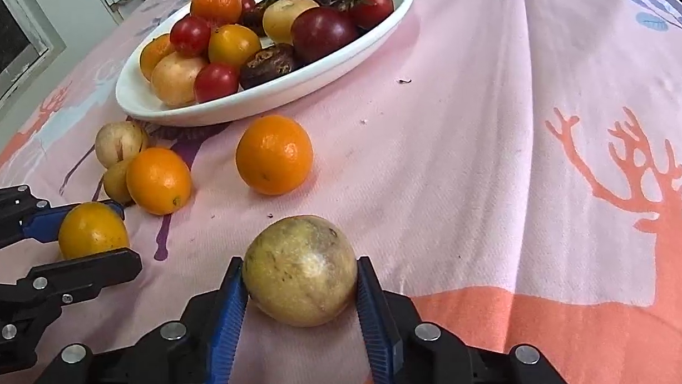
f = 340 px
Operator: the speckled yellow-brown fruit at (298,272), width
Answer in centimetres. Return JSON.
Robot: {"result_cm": 3.7}
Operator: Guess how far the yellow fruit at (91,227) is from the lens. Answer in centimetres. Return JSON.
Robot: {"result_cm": 13.5}
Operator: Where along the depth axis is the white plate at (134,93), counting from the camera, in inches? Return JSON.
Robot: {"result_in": 9.8}
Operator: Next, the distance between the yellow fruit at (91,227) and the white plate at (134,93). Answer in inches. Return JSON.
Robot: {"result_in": 6.0}
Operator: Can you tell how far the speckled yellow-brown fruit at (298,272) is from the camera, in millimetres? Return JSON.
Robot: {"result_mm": 103}
